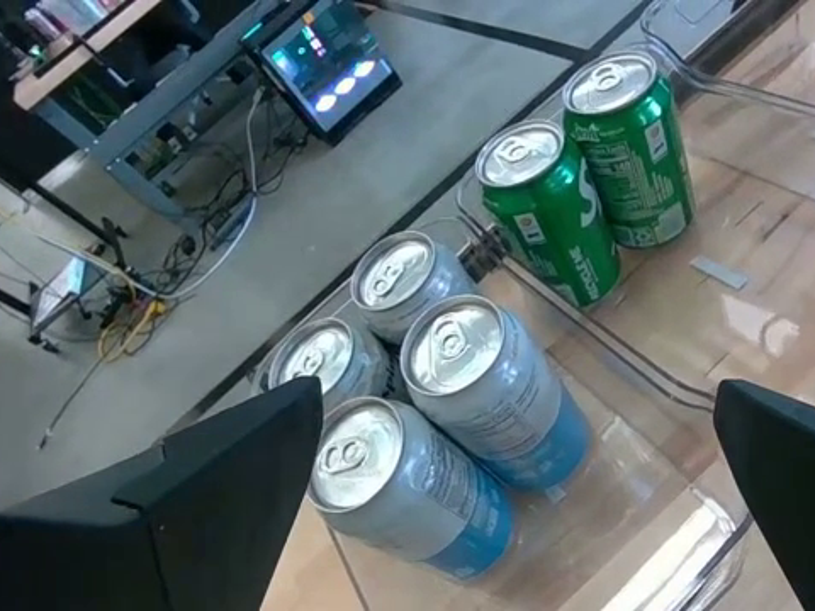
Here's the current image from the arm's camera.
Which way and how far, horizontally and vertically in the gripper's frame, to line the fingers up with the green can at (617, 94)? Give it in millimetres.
right by 74, up by 65
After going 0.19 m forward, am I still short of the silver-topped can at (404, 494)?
no
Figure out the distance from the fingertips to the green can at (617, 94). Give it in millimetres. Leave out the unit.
260
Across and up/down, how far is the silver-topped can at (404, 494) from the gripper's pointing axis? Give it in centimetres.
left by 3.8, down by 10.2
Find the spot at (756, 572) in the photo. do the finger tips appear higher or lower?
higher
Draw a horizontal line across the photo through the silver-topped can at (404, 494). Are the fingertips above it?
yes
